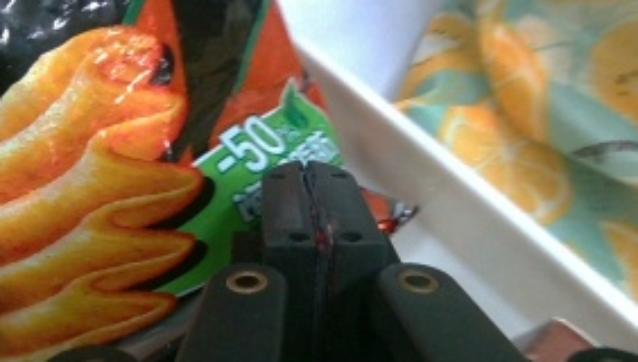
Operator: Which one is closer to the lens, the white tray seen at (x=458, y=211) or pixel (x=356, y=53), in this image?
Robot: white tray seen at (x=458, y=211)
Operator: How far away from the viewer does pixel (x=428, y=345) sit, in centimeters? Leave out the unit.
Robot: 6.1
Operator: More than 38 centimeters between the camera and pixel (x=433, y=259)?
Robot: no
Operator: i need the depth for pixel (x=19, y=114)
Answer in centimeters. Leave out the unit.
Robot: 9.9
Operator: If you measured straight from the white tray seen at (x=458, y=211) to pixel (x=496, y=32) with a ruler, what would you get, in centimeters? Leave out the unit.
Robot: 5.5
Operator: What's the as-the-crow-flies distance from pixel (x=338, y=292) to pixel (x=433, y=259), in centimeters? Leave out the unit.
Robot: 9.4
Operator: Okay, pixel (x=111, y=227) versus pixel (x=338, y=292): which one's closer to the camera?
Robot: pixel (x=338, y=292)
